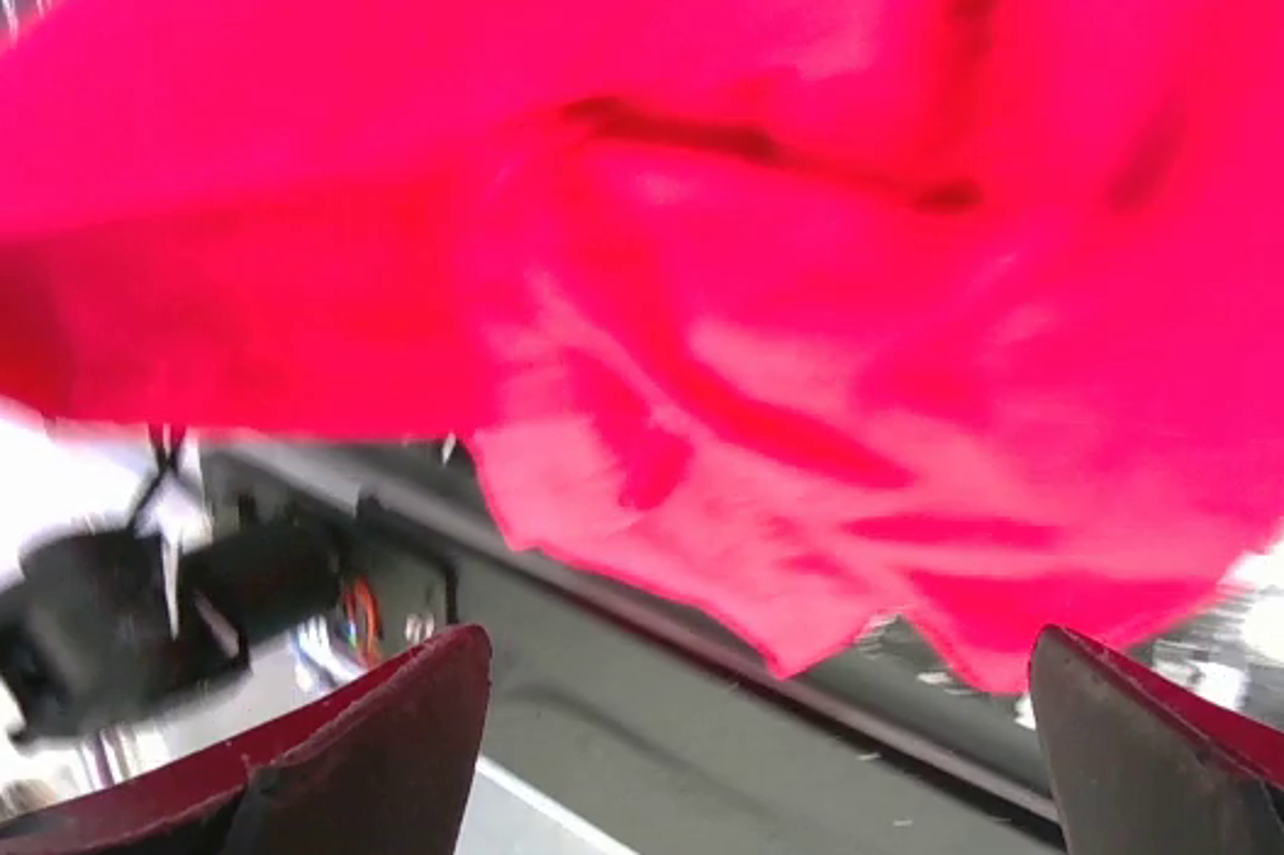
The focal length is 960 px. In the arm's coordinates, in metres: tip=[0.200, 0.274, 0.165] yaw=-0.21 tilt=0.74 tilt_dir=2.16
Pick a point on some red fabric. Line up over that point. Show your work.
Red fabric: at (851, 274)
Where the gripper would land: (1024, 453)
Offset right in the image: about -0.048 m
Offset up in the image: about 0.043 m
Image right, in the arm's axes = (cos(yaw), sin(yaw)) = (cos(-0.21), sin(-0.21)) = (0.978, -0.208)
Image up, in the arm's axes = (-sin(yaw), cos(yaw)) = (0.208, 0.978)
Move = offset right * image right + offset up * image up = -0.048 * (0.978, -0.208) + 0.043 * (0.208, 0.978) = (-0.038, 0.052) m
Goal = tip + move = (0.200, 0.274) + (-0.038, 0.052) = (0.162, 0.326) m
Distance to move = sqrt((-0.038)^2 + 0.052^2) = 0.064 m
Lined up already (within 0.02 m)? 0.064 >= 0.02, so no
